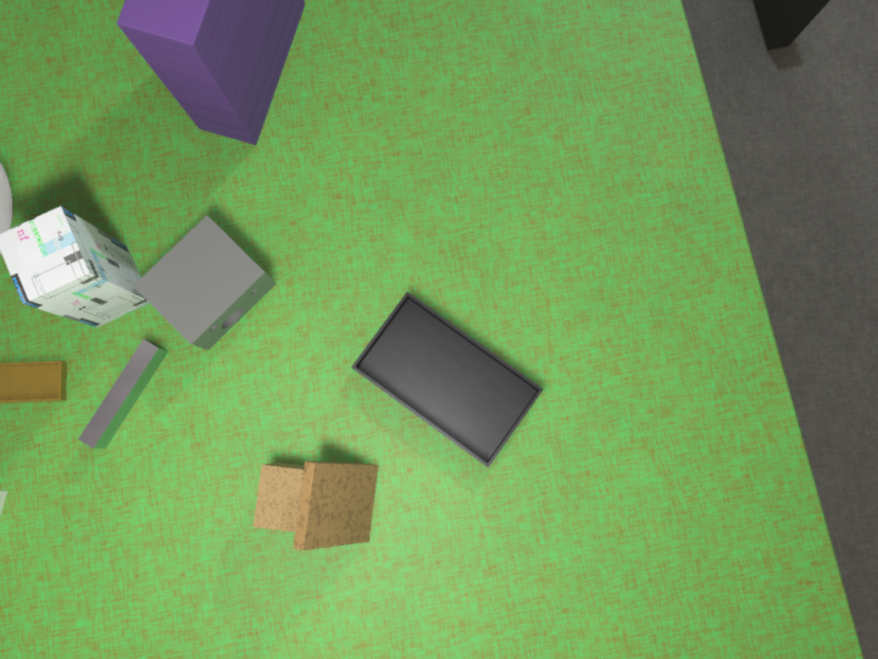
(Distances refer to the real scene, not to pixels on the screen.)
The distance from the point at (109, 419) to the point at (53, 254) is 14.7 cm.
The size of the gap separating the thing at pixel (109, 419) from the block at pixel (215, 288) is 2.3 cm.
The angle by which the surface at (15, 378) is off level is 0 deg.
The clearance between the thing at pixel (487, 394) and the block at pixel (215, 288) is 9.7 cm.
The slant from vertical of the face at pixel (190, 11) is 90 deg.
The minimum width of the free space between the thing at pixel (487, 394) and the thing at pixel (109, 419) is 15.6 cm.
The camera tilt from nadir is 8 deg.
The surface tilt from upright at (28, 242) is 90 deg.
